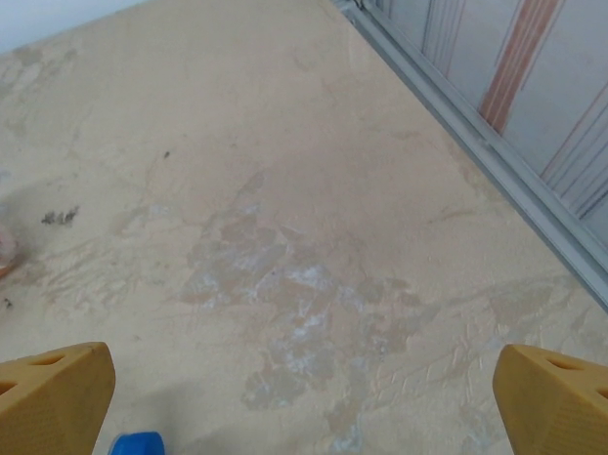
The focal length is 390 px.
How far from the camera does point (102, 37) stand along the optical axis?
428 mm

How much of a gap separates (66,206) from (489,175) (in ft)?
1.14

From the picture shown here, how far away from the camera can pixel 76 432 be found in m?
0.08

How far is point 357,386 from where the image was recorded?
9.00 inches

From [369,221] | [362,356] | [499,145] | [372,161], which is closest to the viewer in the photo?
[362,356]

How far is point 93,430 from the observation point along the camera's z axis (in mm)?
87

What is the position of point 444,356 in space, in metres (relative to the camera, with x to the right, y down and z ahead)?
(0.084, 0.077, 0.231)

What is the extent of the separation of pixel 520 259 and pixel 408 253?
72mm

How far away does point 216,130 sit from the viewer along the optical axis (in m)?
0.34

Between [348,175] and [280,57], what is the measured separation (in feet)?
0.52

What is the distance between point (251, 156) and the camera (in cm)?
32.1

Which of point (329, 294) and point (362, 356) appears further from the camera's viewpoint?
point (329, 294)

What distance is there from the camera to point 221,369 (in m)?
0.24

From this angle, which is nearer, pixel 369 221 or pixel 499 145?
pixel 369 221

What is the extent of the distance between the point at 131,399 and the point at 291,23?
37.2 cm

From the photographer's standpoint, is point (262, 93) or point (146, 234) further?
point (262, 93)

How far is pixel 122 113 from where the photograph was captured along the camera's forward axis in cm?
36.4

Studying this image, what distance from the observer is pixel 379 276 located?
25.9 cm

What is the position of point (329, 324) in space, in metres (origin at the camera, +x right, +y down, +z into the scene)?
(0.017, 0.062, 0.248)

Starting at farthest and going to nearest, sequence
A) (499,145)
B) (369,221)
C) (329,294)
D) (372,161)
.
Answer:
(499,145)
(372,161)
(369,221)
(329,294)

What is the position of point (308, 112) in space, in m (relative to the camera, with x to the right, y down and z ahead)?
(0.004, -0.101, 0.337)

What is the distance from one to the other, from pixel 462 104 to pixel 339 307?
236 mm

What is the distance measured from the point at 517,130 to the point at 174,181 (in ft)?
0.98
